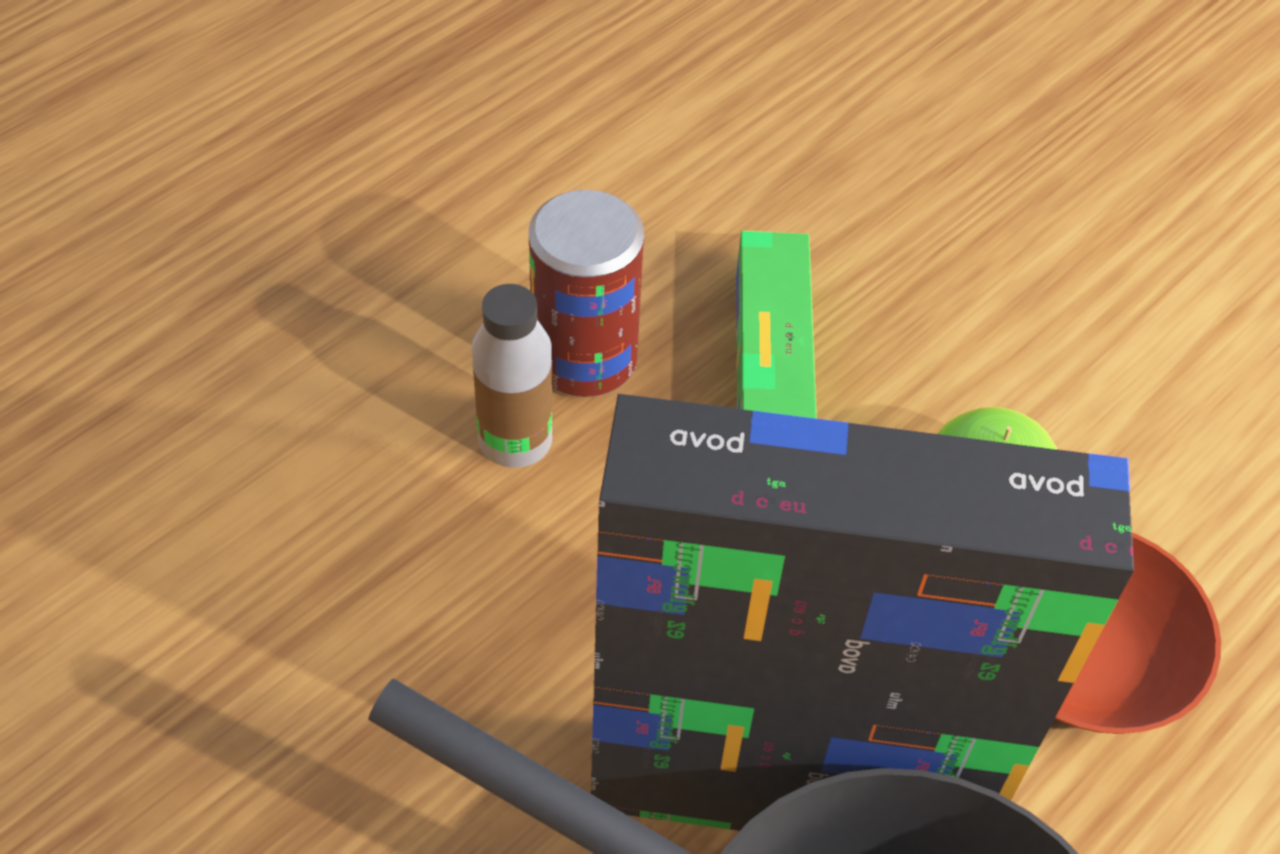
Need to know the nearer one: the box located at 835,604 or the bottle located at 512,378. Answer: The box.
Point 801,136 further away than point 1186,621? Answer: Yep.
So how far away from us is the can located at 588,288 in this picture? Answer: Approximately 0.942 m.
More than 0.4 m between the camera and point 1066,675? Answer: Yep.
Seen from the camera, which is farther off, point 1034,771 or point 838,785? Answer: Point 1034,771.
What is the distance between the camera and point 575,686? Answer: Approximately 0.914 m.
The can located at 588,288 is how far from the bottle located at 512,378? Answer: Approximately 0.068 m.
